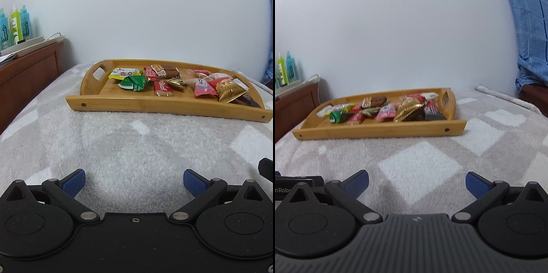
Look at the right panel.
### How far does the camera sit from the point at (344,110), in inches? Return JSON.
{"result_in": 13.4}

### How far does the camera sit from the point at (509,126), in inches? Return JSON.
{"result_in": 10.5}

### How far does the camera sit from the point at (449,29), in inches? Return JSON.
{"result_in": 20.7}

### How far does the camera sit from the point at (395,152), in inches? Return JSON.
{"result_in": 9.3}

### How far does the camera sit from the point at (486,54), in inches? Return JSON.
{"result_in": 21.9}

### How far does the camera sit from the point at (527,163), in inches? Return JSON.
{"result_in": 7.1}

